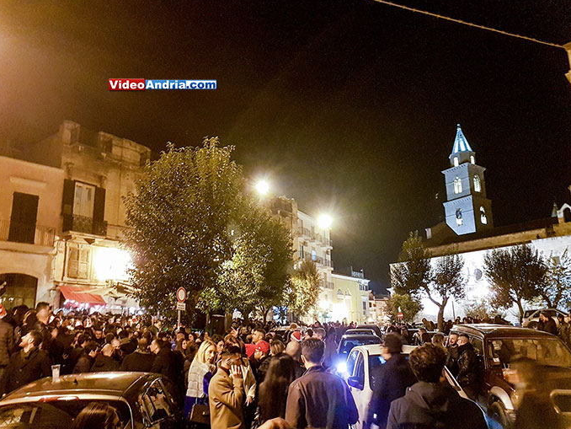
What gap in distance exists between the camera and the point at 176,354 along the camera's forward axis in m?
7.81

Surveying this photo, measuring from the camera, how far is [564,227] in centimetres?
4656

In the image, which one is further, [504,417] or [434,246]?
[434,246]

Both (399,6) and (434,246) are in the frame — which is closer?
(399,6)

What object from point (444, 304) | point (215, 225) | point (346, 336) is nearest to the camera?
point (346, 336)

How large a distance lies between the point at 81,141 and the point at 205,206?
1306 cm

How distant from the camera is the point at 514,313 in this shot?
44.7 meters

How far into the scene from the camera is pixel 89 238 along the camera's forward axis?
24.3 metres

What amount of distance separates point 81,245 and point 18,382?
62.7 ft

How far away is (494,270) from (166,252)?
34121mm

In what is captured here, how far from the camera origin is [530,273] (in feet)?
123

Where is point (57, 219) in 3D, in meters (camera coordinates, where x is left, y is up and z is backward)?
(12.70, -0.28, -23.66)

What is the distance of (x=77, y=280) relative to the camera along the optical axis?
23495 millimetres

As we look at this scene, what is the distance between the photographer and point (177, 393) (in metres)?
6.13

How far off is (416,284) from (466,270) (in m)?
13.0

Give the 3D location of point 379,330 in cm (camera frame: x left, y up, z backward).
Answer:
(-401, -496, -1809)

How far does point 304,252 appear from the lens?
50.9 m

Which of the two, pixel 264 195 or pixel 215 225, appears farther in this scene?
pixel 264 195

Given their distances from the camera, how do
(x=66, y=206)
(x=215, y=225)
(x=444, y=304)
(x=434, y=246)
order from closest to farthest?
(x=215, y=225) < (x=66, y=206) < (x=444, y=304) < (x=434, y=246)

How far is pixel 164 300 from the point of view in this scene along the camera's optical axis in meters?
17.4

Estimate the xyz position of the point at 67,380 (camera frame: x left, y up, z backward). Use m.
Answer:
(2.42, -1.84, -4.71)

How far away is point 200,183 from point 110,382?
1378 centimetres

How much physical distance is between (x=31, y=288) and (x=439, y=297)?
4531cm
